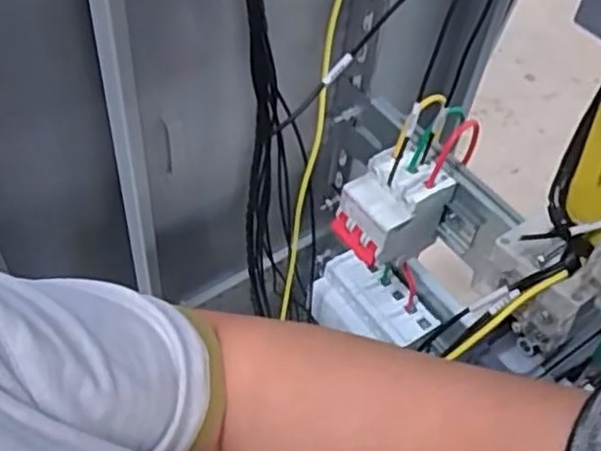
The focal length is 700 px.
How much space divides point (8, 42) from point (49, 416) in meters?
0.298

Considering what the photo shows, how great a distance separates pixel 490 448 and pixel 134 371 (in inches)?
6.08

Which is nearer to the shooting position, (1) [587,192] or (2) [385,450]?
(2) [385,450]

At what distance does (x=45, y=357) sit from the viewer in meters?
0.256

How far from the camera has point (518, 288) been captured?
38.0cm

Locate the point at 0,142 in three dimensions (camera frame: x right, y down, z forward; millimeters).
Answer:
(-225, -62, 521)

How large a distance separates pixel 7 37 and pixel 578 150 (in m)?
0.360

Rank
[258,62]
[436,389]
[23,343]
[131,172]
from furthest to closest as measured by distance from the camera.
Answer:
[131,172]
[258,62]
[436,389]
[23,343]

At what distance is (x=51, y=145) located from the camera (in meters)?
0.540

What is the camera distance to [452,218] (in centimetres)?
55.1

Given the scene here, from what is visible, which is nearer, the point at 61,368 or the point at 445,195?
the point at 61,368

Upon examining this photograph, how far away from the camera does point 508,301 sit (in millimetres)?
379

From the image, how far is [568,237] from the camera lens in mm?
375

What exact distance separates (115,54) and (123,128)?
66 millimetres

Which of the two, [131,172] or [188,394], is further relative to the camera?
[131,172]

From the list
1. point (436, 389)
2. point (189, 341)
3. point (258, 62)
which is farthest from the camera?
point (258, 62)

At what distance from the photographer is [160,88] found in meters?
0.495

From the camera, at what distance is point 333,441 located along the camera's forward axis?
1.074 feet

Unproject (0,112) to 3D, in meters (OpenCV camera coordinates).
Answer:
(-0.217, -0.082, 0.503)

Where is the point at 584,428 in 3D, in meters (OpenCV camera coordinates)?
(0.108, 0.077, 0.263)

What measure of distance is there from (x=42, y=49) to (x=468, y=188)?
32.2 cm

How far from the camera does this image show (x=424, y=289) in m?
0.640

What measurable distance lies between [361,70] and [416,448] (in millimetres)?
364
